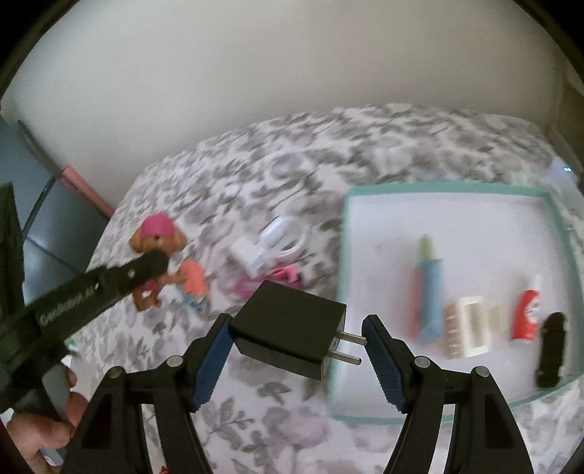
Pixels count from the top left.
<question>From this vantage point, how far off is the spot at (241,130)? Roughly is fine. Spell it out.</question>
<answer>four hundred ninety-one millimetres</answer>
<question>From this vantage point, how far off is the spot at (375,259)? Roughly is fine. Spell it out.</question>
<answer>two hundred twenty-two millimetres</answer>
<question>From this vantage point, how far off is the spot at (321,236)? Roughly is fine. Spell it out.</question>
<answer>two hundred sixty-two millimetres</answer>
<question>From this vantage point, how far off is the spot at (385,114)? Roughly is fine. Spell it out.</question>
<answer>three hundred thirty-six millimetres</answer>
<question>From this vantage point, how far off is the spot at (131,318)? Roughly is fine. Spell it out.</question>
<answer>three hundred twenty-two millimetres</answer>
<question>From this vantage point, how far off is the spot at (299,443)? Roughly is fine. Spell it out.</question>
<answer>one hundred sixty millimetres</answer>
